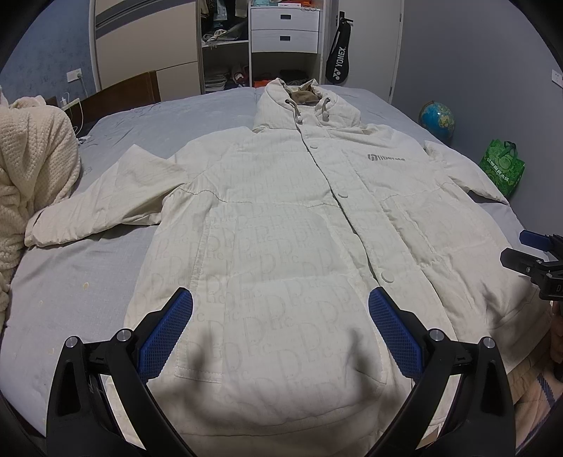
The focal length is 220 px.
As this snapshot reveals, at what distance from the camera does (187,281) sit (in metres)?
0.17

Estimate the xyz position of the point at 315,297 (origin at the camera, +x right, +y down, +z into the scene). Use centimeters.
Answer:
(2.8, 5.4, 17.1)

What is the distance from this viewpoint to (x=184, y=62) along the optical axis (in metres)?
1.05

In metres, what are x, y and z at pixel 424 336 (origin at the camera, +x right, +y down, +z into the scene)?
(0.055, 0.041, 0.063)

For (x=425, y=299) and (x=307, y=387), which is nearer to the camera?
(x=307, y=387)

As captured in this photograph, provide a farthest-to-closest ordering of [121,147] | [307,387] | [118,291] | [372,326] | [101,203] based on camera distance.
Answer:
[121,147] → [101,203] → [118,291] → [372,326] → [307,387]

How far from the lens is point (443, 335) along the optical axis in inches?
2.33

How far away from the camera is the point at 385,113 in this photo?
679 millimetres

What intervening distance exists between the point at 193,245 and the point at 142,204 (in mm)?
129

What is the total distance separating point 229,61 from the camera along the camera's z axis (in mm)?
1374

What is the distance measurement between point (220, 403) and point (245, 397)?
0.063 feet

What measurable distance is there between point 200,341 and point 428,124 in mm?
1706

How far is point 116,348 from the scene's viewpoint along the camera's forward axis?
5.3 centimetres

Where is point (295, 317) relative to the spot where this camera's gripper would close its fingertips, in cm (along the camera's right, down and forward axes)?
(1.2, 3.1, 2.7)

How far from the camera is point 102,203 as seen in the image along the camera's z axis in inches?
10.67

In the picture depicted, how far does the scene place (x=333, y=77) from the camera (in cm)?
160.8

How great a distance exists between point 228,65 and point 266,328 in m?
2.02

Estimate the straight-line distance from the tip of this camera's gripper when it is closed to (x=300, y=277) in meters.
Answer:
0.06

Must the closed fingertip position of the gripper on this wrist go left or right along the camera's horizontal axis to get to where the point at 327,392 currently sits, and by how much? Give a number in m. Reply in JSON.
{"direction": "right", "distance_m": 0.031}

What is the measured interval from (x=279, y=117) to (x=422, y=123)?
138.6cm

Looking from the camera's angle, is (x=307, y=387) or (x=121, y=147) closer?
(x=307, y=387)

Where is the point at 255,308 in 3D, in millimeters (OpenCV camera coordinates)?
(-20, 60, 163)

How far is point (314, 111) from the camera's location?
0.44m

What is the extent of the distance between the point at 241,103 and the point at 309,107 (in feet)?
1.21

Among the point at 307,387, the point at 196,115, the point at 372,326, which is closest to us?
the point at 307,387

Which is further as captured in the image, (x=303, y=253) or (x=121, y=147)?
(x=121, y=147)

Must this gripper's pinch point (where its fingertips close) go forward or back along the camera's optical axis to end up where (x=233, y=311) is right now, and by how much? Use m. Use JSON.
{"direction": "forward", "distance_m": 0.029}
